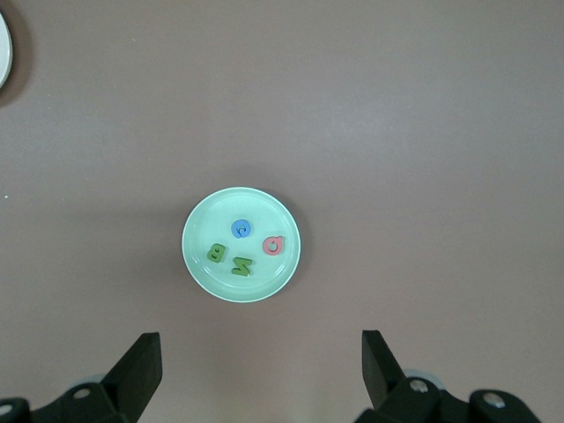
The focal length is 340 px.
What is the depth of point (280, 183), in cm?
58.0
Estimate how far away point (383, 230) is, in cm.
58.7
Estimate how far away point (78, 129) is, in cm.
57.6
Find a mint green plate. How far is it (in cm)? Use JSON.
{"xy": [241, 244], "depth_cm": 59.2}
